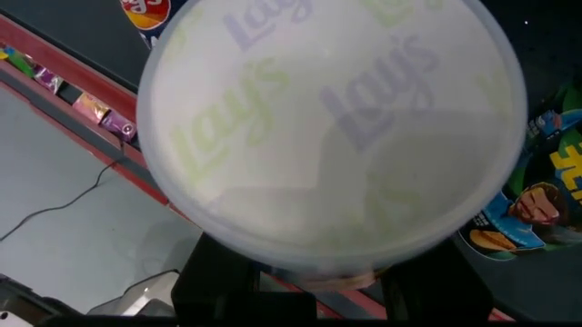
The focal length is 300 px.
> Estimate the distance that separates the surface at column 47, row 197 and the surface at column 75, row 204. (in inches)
approx 5.1 inches
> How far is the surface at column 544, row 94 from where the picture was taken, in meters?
It's roughly 0.319 meters from the lens.
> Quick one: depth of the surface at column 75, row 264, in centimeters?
I'd say 119.3 centimeters.
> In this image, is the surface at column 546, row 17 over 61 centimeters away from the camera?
No.
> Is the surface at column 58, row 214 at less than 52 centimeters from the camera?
No.
